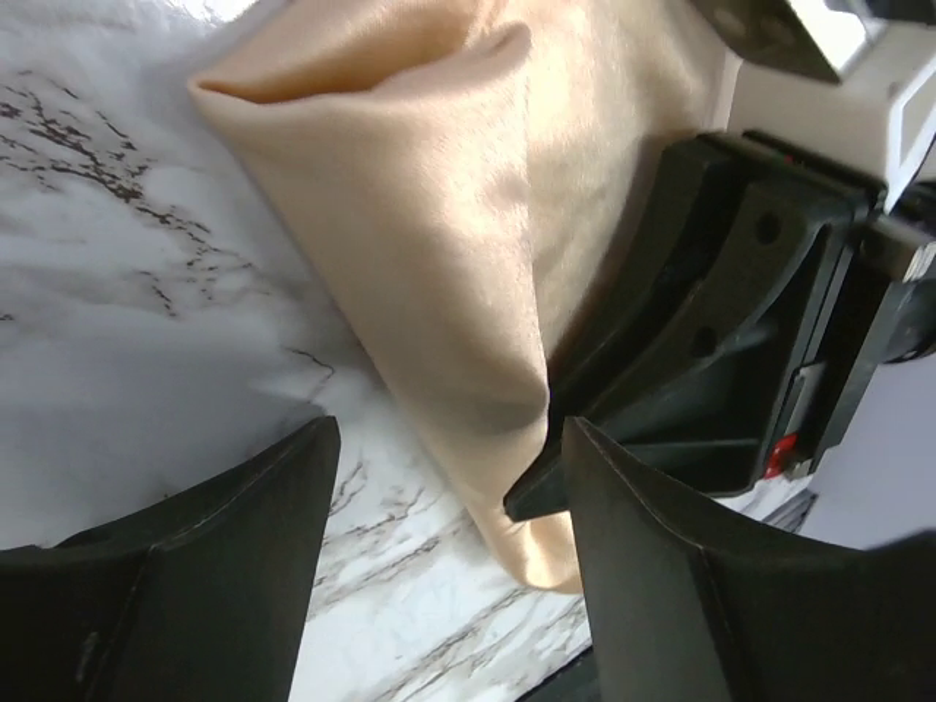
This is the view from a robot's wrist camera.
Prompt: how much further does the gripper need to advance to be level with the cloth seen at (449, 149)
Response: 1.2 cm.

